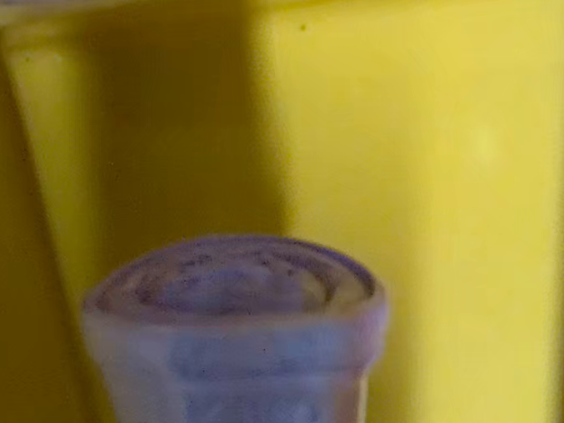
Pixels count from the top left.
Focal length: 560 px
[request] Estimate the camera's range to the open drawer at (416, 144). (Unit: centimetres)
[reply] 11.5 centimetres
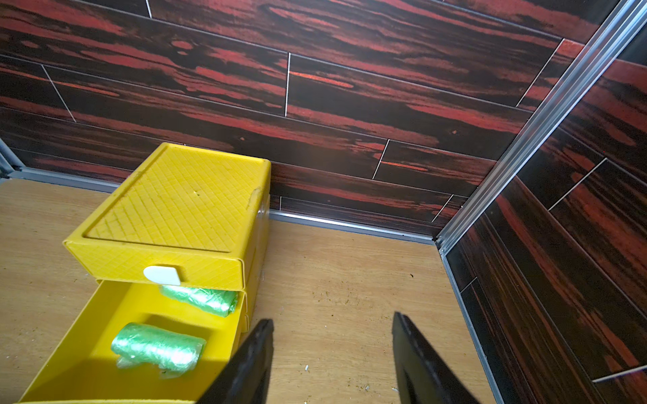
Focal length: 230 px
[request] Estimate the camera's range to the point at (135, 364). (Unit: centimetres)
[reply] 29.9 centimetres
